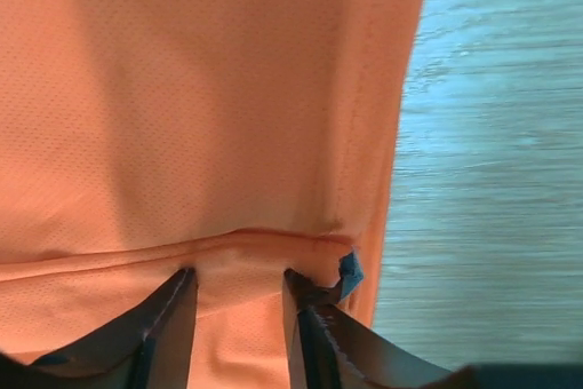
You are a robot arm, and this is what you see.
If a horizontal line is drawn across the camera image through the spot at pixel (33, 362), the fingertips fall above it.
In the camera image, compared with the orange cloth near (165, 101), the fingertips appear lower.
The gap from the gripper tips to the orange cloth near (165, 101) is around 62 millimeters.
